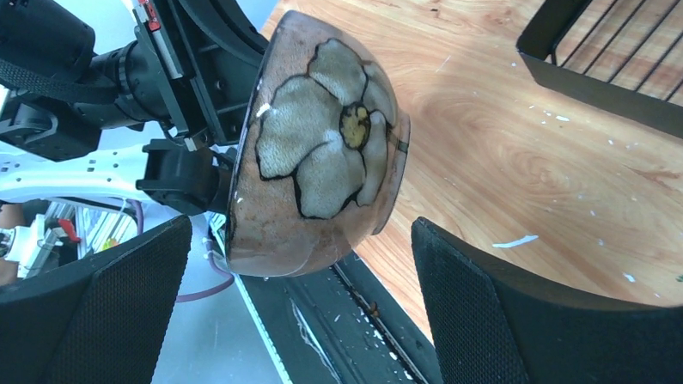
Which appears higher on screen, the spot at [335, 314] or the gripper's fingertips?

The gripper's fingertips

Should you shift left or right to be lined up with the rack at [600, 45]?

Right

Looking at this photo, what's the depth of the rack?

0.291 m

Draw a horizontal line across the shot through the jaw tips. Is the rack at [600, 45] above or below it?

Above

